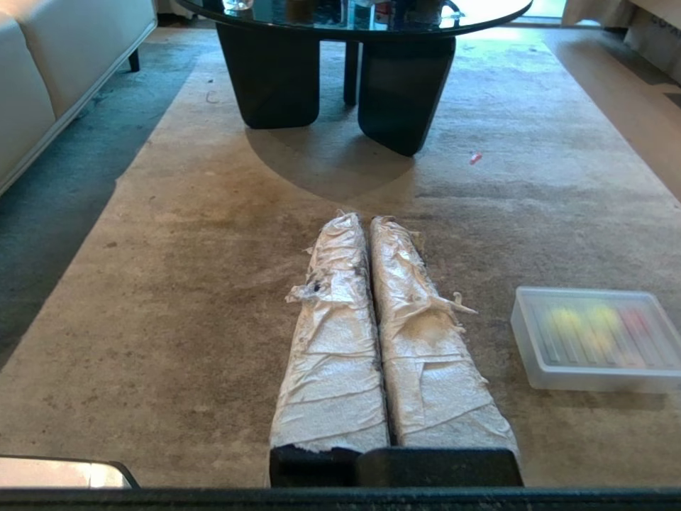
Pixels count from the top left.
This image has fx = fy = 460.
Tell me how far into the scene the box @ 526,333 sits, measured from the camera. (in centimeters) Answer in JSON. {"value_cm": 82.3}
What distance separates the point at 562,35 from the camera? (in centimeters) Answer in JSON. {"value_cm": 216.5}
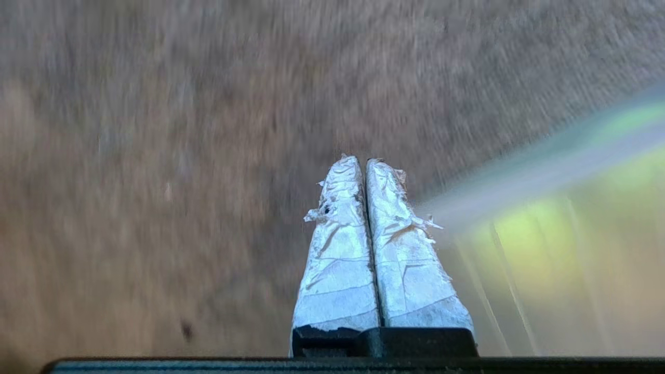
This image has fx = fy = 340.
Tell me how far into the scene the point at 449,107 sits, measured from the camera. (in centimeters) Answer in JSON. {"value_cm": 21.9}
What distance separates the point at 363,48 from the camera? (in centimeters) Answer in JSON. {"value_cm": 21.4}
